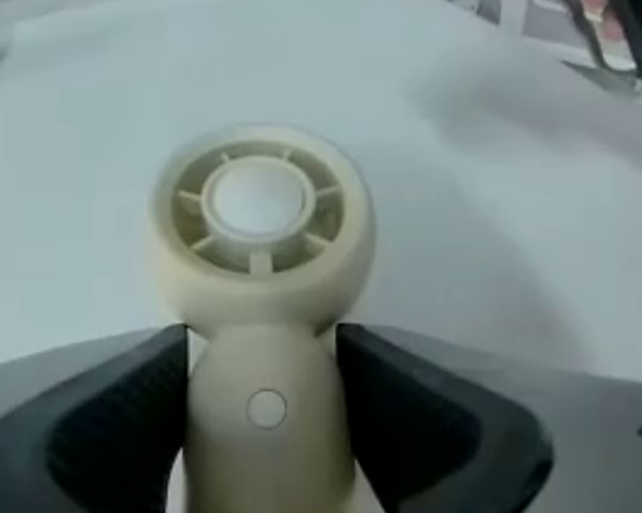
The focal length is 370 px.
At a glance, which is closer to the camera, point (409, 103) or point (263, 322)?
point (263, 322)

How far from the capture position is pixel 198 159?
99mm

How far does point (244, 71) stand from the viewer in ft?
0.732

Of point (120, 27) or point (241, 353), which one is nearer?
point (241, 353)

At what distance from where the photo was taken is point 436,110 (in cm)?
21.2

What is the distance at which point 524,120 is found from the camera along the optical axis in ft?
0.702

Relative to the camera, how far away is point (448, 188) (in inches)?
6.89

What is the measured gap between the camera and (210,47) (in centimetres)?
24.2

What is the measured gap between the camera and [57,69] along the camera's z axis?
213 mm

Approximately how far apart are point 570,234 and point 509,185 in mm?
37

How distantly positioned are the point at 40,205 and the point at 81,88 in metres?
0.111

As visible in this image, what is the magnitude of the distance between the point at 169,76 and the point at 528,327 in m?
0.248

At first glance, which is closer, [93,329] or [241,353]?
[241,353]

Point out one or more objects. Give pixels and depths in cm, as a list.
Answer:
- small round button (263, 404): 8.4 cm
- fan (258, 229): 9.6 cm

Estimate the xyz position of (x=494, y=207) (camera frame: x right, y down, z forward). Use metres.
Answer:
(0.083, -0.020, 0.170)

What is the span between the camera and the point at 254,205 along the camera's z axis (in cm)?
9.7

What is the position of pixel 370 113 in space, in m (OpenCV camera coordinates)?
(0.031, -0.083, 0.206)

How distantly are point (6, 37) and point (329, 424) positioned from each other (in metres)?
0.433
